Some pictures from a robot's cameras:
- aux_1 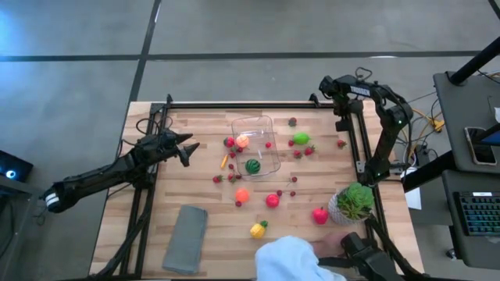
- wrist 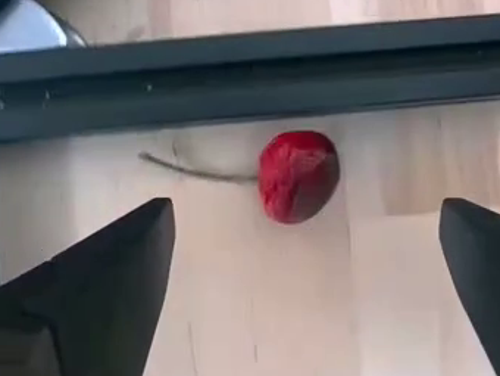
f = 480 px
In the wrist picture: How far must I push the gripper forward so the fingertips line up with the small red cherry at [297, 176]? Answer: 0.016 m
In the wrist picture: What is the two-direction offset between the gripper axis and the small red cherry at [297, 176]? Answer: 0.005 m left and 0.003 m up
